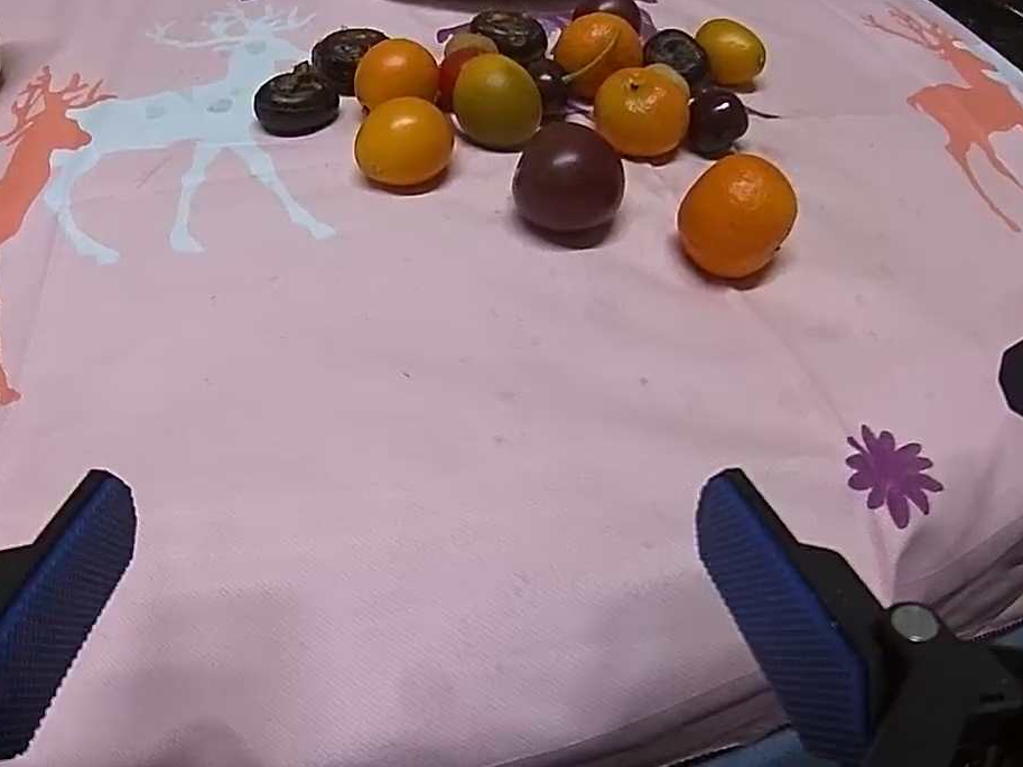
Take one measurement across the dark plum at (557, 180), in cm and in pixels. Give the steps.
True span ≈ 4.1 cm
Endpoints: (516, 166), (622, 202)
Span in pixels = sqrt((622 - 516)^2 + (202 - 166)^2) = 112 px
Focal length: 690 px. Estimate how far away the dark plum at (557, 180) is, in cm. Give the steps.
Depth = focal length * true span / span in pixels = 690 * 4.1 / 112 = 25.3 cm
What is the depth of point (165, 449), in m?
0.191
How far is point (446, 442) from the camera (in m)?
0.190
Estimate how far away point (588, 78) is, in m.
0.309
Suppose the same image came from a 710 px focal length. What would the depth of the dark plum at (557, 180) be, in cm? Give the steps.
Depth = focal length * true span / span in pixels = 710 * 4.1 / 112 = 26.0 cm
